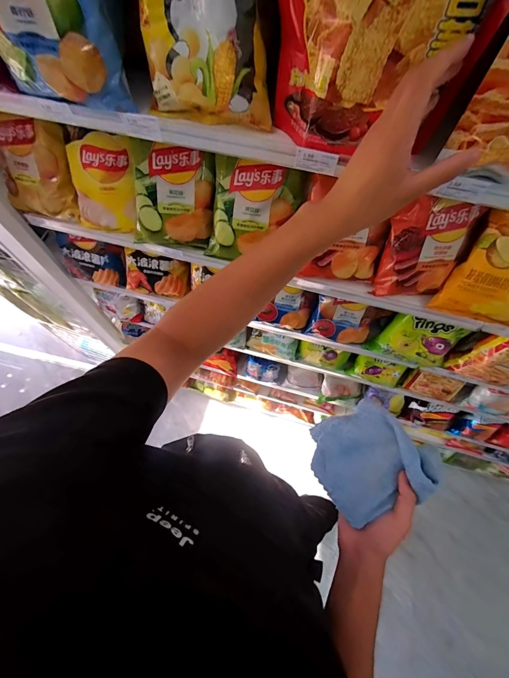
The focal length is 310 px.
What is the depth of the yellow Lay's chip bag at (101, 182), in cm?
55.3
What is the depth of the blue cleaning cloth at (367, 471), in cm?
44.1
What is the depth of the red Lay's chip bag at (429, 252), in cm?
50.1
